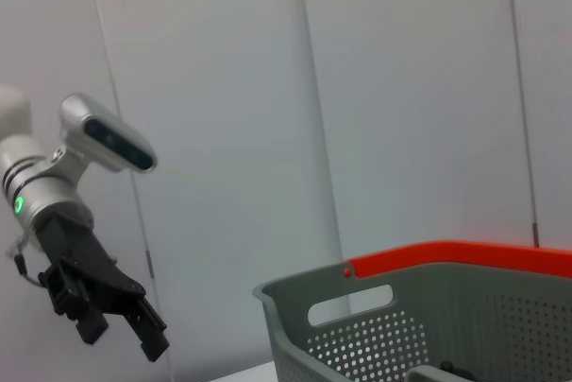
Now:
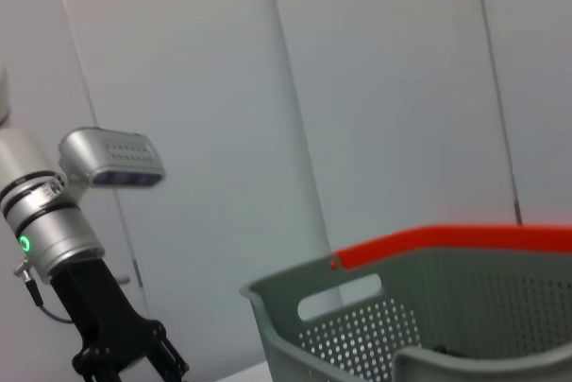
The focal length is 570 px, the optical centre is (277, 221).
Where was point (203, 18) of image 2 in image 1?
[233, 16]
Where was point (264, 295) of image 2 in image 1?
[277, 298]
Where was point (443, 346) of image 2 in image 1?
[450, 363]
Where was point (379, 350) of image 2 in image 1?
[386, 361]
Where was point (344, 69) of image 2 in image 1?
[370, 77]
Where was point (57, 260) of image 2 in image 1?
moved
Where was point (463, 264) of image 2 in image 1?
[477, 282]
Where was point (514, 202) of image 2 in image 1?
[533, 222]
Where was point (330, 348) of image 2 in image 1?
[337, 355]
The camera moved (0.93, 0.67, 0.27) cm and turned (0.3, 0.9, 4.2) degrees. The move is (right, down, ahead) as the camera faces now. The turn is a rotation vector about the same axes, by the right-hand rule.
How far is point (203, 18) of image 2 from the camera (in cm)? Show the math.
Match in image 1: (233, 16)
Lens distortion: small
Without the rotation = (233, 16) rotated by (-0.3, -0.9, -4.2) degrees = (209, 23)
Parallax in x = 209 - 203 = 6 px, too small to triangulate
Depth by eye: about 84.8 cm
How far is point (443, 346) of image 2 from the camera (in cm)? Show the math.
Match in image 1: (450, 363)
Lens distortion: small
Without the rotation = (450, 363) rotated by (-0.3, -0.9, -4.2) degrees = (450, 353)
Parallax in x = 450 - 443 = 7 px, too small to triangulate
Depth by eye: about 65.0 cm
